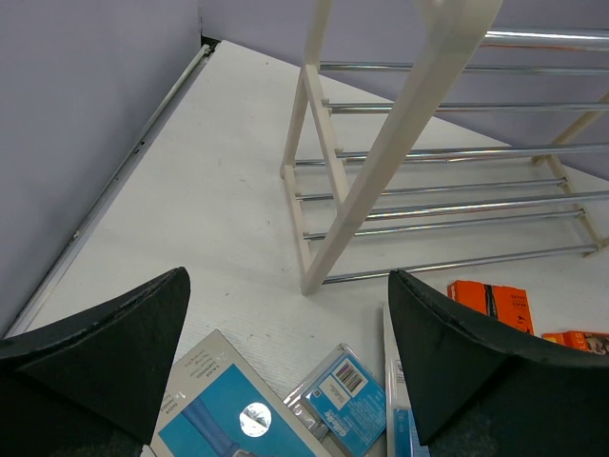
claw tip to the orange pack @ (504, 304) distance:
42.3cm
the small blister pack @ (339, 400) distance along gripper axis:
3.1cm
the small blister pack @ (339, 400) L/R:
Right
